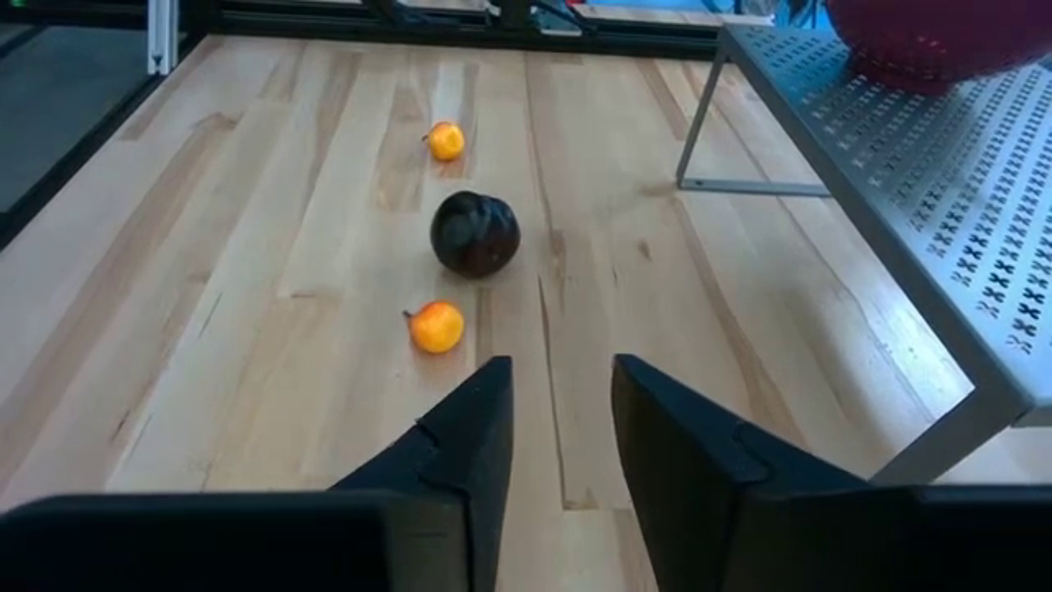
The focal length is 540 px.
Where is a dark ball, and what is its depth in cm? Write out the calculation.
Pixel: (477, 237)
Opposite edges: (436, 215), (513, 253)
Span in pixels = √((513 - 436)² + (253 - 215)²) = 86 px
Physical span ≈ 5.6 cm
Distance from the camera = focal length × physical span / span in pixels = 540 × 5.6 / 86 = 35.2 cm
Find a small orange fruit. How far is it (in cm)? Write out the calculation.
Pixel: (436, 323)
Opposite edges: (411, 337), (462, 318)
Span in pixels = √((462 - 411)² + (337 - 318)²) = 54 px
Physical span ≈ 3.2 cm
Distance from the camera = focal length × physical span / span in pixels = 540 × 3.2 / 54 = 32.0 cm
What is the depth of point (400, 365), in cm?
32.2
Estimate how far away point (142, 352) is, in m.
0.31
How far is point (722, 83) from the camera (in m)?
0.65
